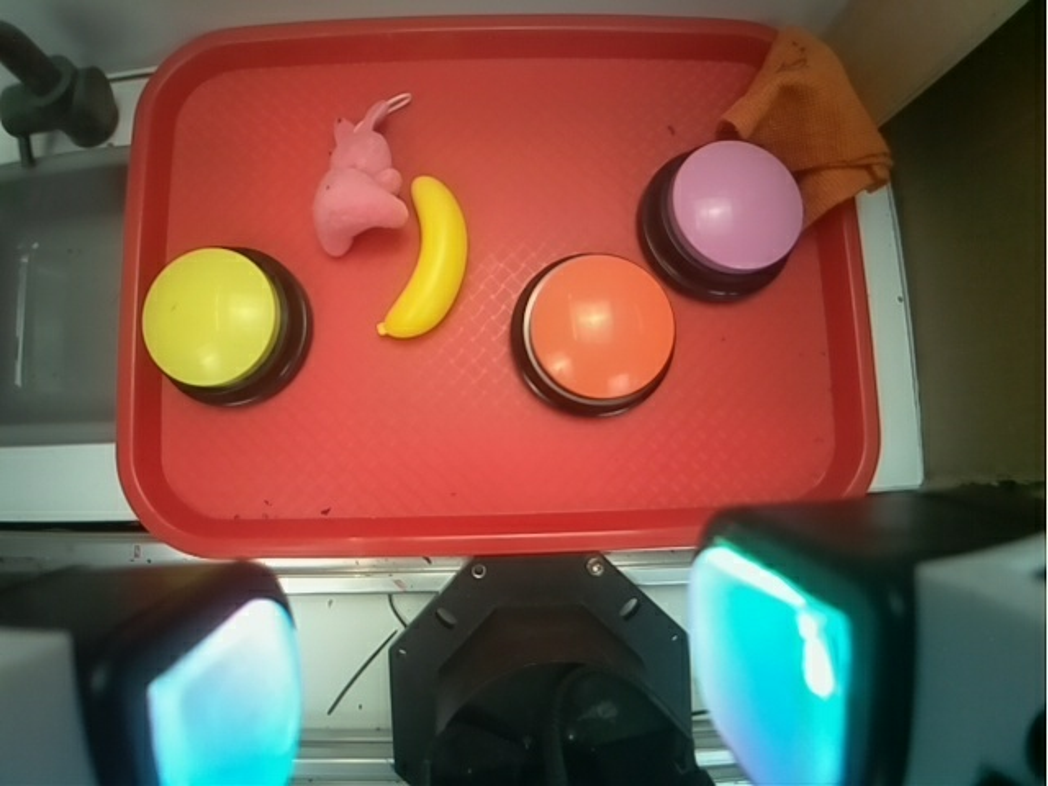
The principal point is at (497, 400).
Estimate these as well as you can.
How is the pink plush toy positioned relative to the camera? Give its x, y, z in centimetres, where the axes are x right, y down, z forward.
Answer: (-7.0, -10.7, 26.7)
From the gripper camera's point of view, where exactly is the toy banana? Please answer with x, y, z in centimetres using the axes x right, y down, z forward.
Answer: (-3.6, -7.5, 28.0)
